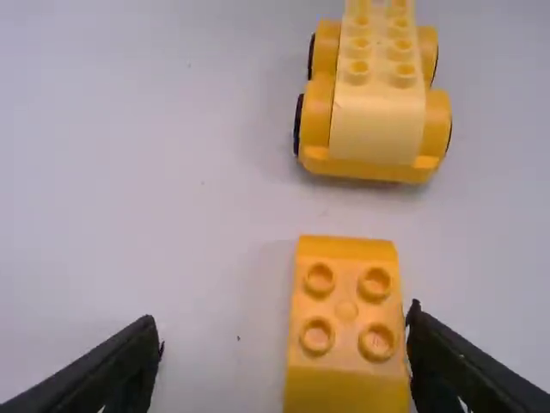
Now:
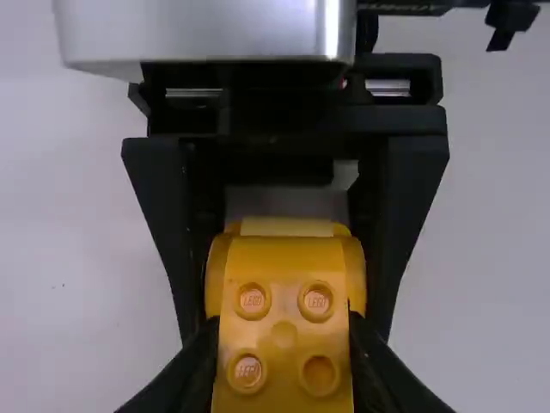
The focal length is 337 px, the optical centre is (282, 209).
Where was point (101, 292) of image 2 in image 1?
[221, 69]
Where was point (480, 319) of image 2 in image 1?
[520, 98]
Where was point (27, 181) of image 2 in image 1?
[165, 17]
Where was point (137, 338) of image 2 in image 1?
[249, 92]
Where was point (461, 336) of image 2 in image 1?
[504, 105]
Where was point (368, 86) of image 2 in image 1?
out of view
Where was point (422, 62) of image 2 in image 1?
moved
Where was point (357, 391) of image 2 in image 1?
on the gripper
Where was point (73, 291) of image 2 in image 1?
[200, 68]
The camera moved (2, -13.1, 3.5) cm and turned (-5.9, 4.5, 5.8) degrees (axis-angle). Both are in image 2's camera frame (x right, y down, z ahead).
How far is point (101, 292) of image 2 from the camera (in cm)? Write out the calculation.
Same point in image 1: (221, 69)
Lens distortion: small
With the camera's turn undone = (221, 69) rotated by (5.9, -4.5, -5.8) degrees = (173, 32)
Disparity in y = 32 - 292 = -260 px
Pixels from centre = 32 - 209 = -177 px
Depth = (focal length · move down - pixels from centre · move ahead) / disparity = (337 · (-13.1) - (-177) · 3.5) / (-260) = (-4414.7 - (-619.5)) / (-260) = -3795.2 / (-260) = 14.6 cm
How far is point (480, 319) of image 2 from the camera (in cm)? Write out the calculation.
Same point in image 1: (520, 98)
Lens distortion: small
With the camera's turn undone = (520, 98) rotated by (5.9, -4.5, -5.8) degrees = (478, 42)
Disparity in y = 42 - 319 = -277 px
Pixels from centre = 42 - 209 = -167 px
Depth = (focal length · move down - pixels from centre · move ahead) / disparity = (337 · (-13.1) - (-167) · 3.5) / (-277) = (-4414.7 - (-584.5)) / (-277) = -3830.2 / (-277) = 13.8 cm
